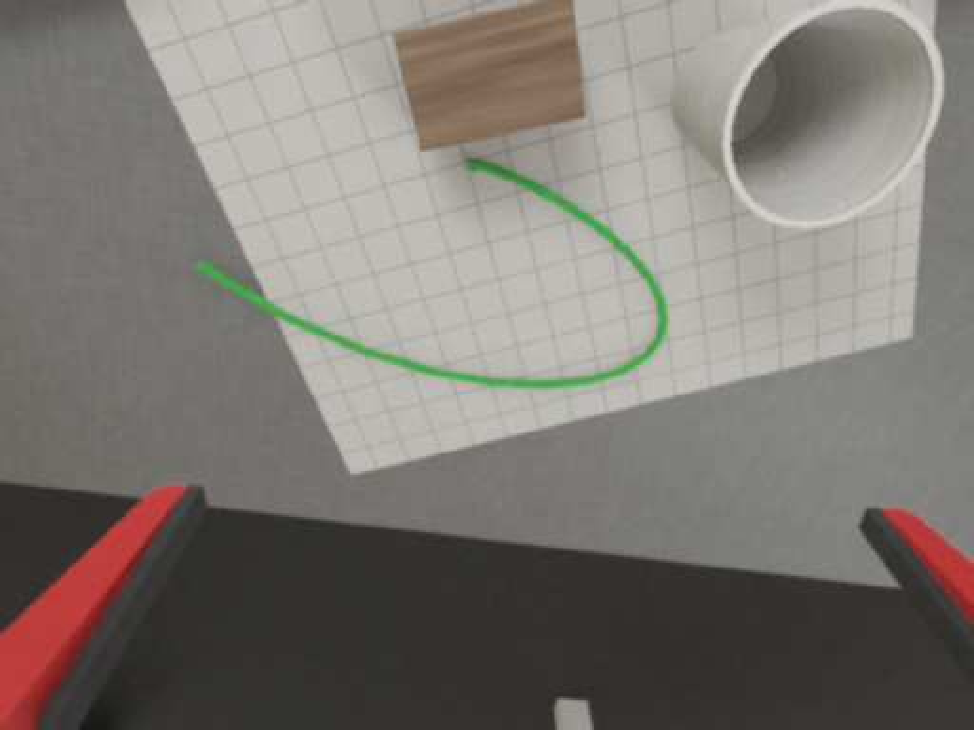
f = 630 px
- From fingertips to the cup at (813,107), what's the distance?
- approx 11.7 inches
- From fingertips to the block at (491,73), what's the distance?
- approx 9.2 inches
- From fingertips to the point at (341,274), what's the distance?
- approx 12.0 inches
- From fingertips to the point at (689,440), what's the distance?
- approx 14.8 inches
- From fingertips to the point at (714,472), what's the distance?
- approx 15.9 inches
